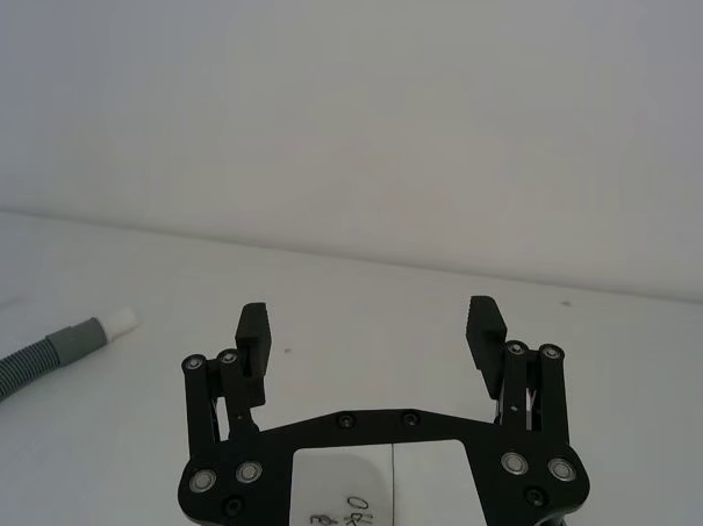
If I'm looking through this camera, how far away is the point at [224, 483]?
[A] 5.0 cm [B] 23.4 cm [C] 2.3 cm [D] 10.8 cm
[D]
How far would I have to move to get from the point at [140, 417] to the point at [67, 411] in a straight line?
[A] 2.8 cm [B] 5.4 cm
[B]
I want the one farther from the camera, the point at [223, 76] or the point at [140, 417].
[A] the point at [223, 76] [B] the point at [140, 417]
[A]
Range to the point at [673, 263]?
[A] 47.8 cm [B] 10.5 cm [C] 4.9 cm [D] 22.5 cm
[A]
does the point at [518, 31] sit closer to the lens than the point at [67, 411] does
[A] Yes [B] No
[B]
